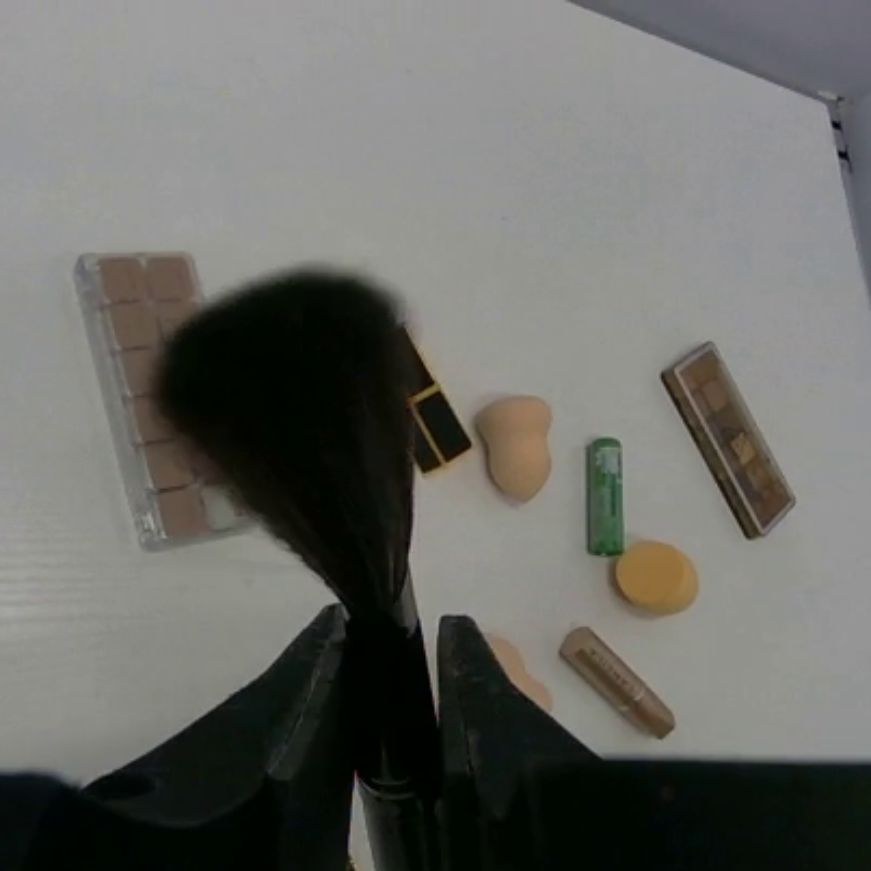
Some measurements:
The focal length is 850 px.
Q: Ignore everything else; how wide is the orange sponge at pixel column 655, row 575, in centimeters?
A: Maybe 4.7 centimeters.
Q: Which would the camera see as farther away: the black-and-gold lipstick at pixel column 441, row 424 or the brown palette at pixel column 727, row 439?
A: Looks like the brown palette.
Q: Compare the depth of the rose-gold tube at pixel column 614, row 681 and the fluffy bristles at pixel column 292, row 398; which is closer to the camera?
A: The fluffy bristles is closer.
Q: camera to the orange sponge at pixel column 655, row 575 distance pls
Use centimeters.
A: Its depth is about 47.2 centimeters.
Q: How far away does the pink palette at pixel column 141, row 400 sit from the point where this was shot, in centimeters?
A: It's 35.6 centimeters away.
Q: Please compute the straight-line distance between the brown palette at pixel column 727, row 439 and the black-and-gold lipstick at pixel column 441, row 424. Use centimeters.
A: Looks like 23.3 centimeters.
